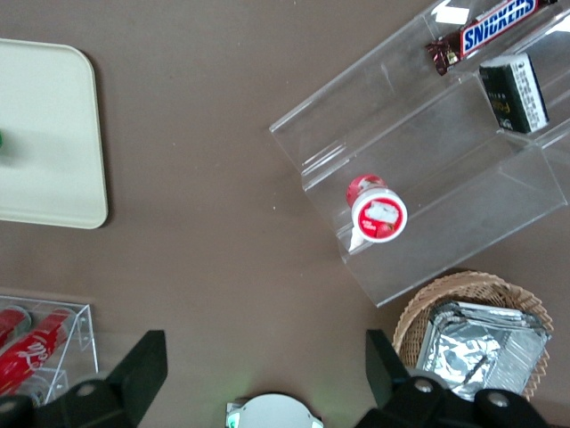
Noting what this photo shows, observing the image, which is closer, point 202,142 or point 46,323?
point 202,142

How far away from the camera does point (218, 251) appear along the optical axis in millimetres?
562

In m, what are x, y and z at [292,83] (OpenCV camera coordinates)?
(0.005, -0.178, 0.466)

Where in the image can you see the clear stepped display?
[463,192]

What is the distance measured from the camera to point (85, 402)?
0.09 metres

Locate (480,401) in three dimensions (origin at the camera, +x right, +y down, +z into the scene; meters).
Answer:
(0.050, 0.049, 0.089)

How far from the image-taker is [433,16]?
43.0 cm

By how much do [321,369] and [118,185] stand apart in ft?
1.57

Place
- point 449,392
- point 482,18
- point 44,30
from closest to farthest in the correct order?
point 449,392
point 482,18
point 44,30

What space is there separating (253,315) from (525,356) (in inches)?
16.94

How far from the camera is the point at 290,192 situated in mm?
521

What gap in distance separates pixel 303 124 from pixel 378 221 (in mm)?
204

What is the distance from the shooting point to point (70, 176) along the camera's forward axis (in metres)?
0.53

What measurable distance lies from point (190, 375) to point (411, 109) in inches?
23.97

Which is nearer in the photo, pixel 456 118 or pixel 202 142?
pixel 456 118

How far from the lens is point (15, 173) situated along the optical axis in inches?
20.78

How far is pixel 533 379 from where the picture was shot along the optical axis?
1.797 ft

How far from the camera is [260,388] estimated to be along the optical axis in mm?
661
